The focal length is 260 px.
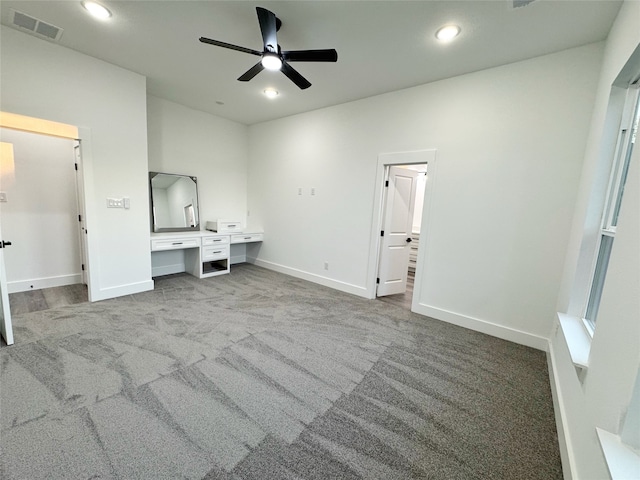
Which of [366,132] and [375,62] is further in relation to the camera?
[366,132]

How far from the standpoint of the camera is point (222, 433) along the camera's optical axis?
5.14 feet

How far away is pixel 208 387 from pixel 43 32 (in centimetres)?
379

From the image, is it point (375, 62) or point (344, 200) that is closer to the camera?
point (375, 62)

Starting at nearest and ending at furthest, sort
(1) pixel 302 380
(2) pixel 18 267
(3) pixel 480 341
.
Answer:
(1) pixel 302 380
(3) pixel 480 341
(2) pixel 18 267

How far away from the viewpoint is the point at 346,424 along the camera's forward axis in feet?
5.49

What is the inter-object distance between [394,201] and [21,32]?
4.59 metres

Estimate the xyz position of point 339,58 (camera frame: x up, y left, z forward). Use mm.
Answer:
(1941, -209, 2777)

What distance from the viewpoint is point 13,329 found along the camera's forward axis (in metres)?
2.59

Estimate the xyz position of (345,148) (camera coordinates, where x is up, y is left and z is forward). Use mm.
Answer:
(1432, -399, 4066)

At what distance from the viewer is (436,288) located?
11.0 ft

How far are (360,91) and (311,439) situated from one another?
3864 millimetres

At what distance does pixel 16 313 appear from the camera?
9.56 ft

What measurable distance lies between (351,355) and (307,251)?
248 centimetres

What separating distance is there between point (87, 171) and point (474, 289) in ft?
15.9

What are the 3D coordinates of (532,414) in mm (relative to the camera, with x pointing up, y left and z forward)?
(-1226, -1493, 1825)

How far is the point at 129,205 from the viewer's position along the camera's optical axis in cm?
354

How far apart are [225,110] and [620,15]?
15.8 feet

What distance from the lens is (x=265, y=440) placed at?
60.4 inches

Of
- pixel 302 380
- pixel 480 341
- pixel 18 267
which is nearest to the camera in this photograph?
pixel 302 380

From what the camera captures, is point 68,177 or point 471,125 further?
point 68,177

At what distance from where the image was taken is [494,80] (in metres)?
2.80

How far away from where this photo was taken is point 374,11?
82.5 inches
